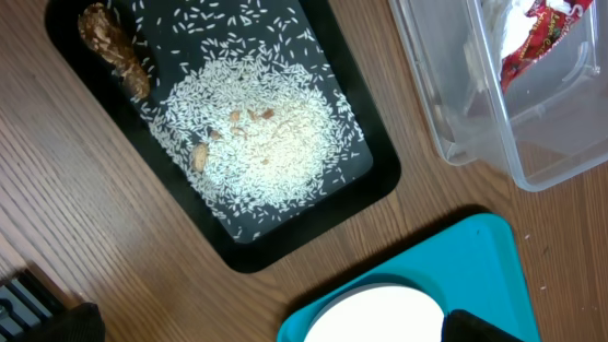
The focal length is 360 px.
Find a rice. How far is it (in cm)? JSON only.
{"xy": [250, 142], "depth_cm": 32.8}
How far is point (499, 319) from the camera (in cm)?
47.9
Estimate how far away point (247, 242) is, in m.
0.370
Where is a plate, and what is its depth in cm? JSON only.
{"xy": [372, 339], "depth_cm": 44.9}
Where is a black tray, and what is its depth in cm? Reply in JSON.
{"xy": [250, 240], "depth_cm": 37.0}
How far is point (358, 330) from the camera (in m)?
0.439
